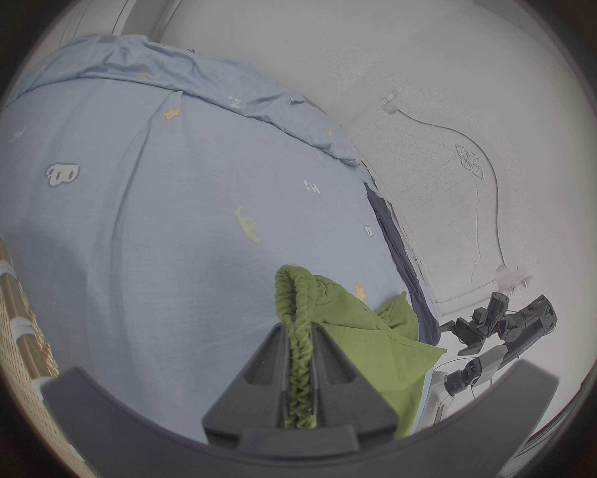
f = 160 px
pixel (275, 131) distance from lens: 37.8 cm
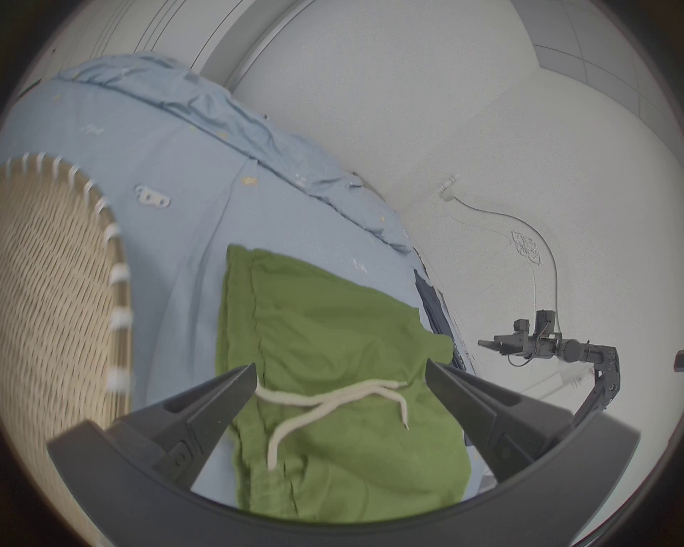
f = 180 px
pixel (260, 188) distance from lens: 32.7 cm
